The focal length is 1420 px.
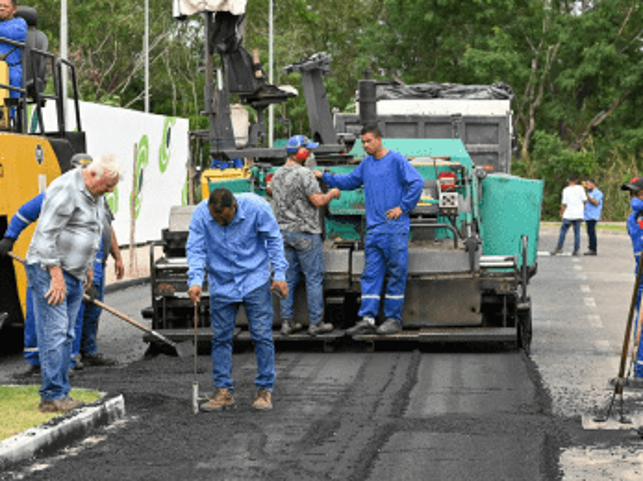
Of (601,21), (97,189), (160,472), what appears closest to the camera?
(160,472)

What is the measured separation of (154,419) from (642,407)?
10.9 ft

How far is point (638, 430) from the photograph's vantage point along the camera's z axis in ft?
29.9

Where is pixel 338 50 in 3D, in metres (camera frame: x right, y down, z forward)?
(0.78, -8.89, 66.12)

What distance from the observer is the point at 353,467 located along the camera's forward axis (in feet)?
25.8

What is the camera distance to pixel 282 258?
33.3ft

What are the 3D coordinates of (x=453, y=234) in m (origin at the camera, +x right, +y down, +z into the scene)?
(1.27, -0.06, 13.77)

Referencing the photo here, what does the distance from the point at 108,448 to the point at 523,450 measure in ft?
8.08

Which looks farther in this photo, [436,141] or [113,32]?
[113,32]

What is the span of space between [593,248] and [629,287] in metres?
9.23

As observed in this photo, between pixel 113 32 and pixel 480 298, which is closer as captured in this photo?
pixel 480 298

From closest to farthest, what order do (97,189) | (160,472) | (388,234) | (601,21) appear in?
(160,472) → (97,189) → (388,234) → (601,21)

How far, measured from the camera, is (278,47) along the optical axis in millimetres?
58696

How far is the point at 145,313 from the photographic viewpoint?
1372cm

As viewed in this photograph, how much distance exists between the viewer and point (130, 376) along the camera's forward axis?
11.7m

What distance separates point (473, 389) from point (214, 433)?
275 cm

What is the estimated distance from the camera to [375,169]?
13126mm

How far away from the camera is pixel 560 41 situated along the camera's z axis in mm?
49479

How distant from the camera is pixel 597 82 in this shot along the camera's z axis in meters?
50.6

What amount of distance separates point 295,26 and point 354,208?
51498 mm

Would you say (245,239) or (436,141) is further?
(436,141)

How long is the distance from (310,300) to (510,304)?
1950mm

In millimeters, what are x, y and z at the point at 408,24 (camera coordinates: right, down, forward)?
(3157, -7833, 51364)
